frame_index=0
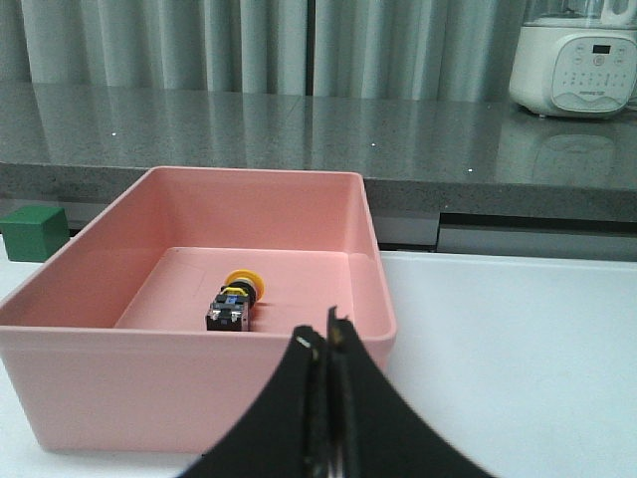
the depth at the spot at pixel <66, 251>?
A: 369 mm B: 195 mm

A: 369 mm

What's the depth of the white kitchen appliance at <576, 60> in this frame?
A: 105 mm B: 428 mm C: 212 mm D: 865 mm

D: 865 mm

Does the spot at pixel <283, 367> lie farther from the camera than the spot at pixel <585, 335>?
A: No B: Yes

A: No

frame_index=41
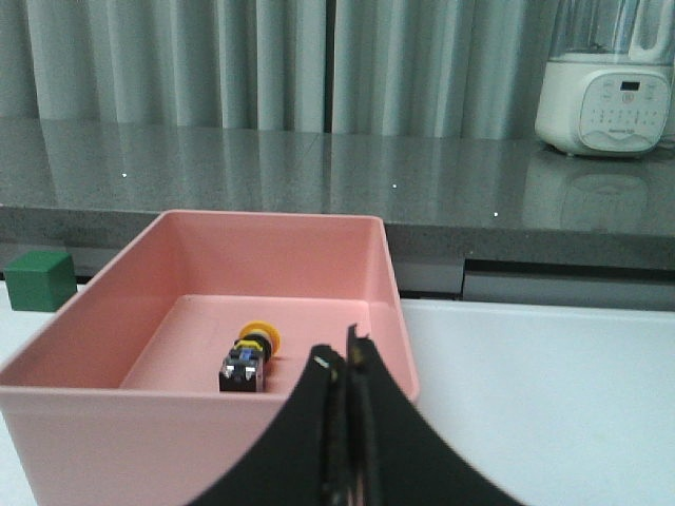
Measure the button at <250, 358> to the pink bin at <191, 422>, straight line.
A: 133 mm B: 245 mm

A: 133 mm

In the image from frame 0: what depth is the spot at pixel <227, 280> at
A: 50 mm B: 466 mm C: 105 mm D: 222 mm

B: 466 mm

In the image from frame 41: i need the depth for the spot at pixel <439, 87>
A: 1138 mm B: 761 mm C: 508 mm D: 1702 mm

A: 1138 mm

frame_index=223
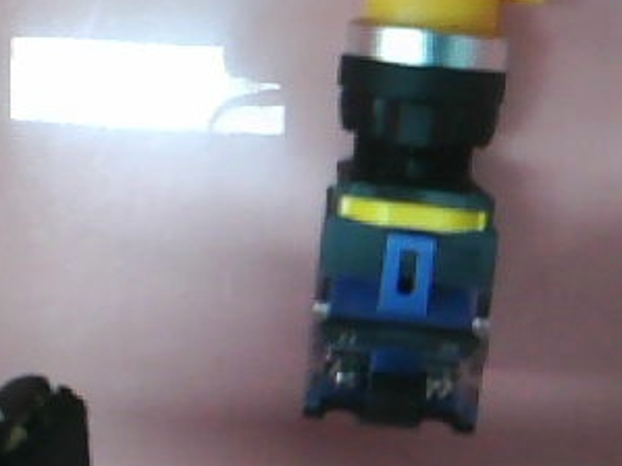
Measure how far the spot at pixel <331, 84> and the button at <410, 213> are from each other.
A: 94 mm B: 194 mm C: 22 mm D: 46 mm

D: 46 mm

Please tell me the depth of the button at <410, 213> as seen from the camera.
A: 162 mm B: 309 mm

A: 162 mm

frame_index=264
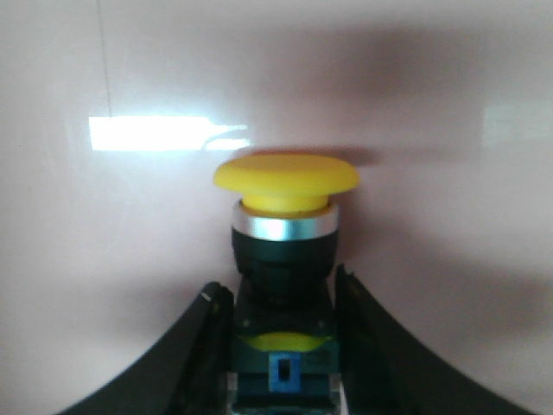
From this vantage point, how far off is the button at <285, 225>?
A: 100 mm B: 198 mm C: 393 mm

A: 100 mm

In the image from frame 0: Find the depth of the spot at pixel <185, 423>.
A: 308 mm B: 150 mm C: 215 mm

A: 308 mm

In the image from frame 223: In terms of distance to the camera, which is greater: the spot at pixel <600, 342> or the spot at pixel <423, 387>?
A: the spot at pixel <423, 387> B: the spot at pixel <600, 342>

B: the spot at pixel <600, 342>

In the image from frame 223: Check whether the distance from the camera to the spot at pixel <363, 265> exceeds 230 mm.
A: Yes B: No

B: No

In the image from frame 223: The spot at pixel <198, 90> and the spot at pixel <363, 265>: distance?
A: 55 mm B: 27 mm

A: 55 mm

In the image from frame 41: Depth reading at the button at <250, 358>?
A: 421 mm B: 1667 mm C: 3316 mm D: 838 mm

A: 421 mm

